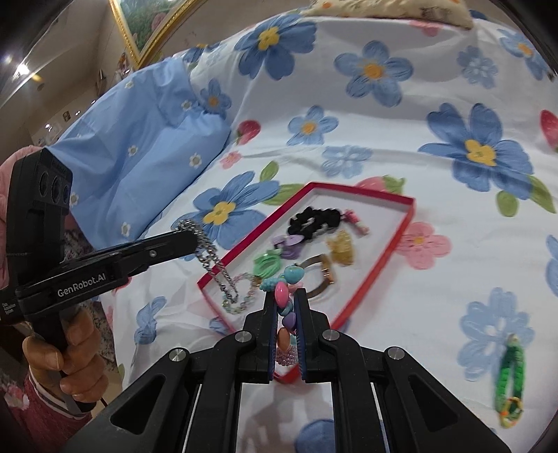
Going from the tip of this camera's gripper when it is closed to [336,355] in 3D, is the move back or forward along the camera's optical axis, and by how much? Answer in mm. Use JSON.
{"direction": "back", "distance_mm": 61}

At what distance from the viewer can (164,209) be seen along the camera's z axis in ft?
1.97

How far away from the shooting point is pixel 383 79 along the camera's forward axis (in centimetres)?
34.5

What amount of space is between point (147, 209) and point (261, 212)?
0.40 m

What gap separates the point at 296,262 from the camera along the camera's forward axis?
1.004ft

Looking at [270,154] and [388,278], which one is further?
[270,154]

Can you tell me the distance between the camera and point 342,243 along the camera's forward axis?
10.40 inches

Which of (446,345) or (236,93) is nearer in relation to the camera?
(446,345)

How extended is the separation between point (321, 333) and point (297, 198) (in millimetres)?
340

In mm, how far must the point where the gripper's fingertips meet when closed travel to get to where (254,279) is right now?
184

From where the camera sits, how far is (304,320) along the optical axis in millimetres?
91

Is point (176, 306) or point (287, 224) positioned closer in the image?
point (176, 306)

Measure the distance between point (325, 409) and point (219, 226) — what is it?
1.268ft

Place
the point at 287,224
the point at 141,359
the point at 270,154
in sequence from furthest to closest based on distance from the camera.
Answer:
the point at 270,154
the point at 287,224
the point at 141,359

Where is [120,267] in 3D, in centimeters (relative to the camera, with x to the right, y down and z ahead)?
(-9.2, 1.6, 9.5)

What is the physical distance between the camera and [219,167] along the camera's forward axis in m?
0.62

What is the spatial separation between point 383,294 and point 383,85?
0.45 metres

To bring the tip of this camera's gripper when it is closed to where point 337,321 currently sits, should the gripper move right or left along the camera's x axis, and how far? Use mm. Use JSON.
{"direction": "right", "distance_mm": 51}

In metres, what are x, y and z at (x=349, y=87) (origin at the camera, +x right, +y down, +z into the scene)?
(0.156, -0.359, 0.399)

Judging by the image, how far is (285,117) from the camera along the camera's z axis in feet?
1.80

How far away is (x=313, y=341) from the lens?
77mm

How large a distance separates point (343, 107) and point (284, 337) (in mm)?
524

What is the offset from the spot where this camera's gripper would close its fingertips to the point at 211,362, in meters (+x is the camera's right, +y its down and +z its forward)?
(-0.027, 0.007, -0.065)

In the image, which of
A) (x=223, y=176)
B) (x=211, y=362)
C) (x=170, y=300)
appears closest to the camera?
(x=211, y=362)

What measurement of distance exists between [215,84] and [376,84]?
543 millimetres

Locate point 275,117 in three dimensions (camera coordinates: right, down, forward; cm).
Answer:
(-2.4, -36.3, 56.9)

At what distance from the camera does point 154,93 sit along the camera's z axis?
2.023 ft
